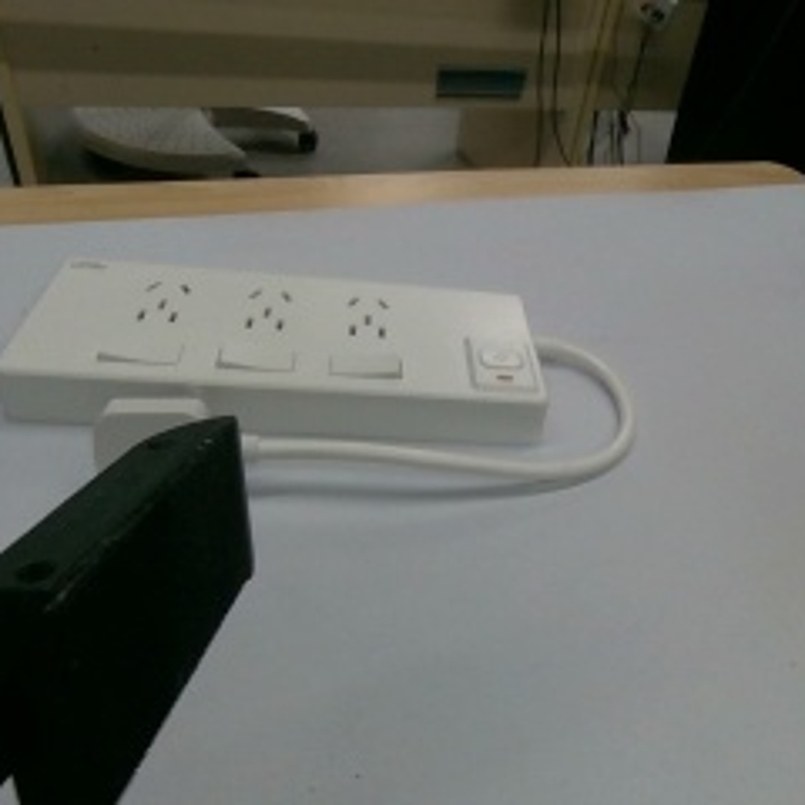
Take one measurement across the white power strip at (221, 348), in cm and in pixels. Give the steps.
Physical size ~ 21.0 cm
Edge pixels: (16, 337), (538, 366)
Apparent size = sqrt((538 - 16)**2 + (366 - 337)**2) = 523 px
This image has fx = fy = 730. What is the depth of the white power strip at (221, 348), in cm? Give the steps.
Distance = focal length * physical size / apparent size = 730 * 21.0 / 523 = 29.3 cm
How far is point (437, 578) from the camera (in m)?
0.258
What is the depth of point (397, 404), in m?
0.297
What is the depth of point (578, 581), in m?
0.266
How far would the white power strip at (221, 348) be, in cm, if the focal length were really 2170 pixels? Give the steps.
Distance = focal length * physical size / apparent size = 2170 * 21.0 / 523 = 87.1 cm
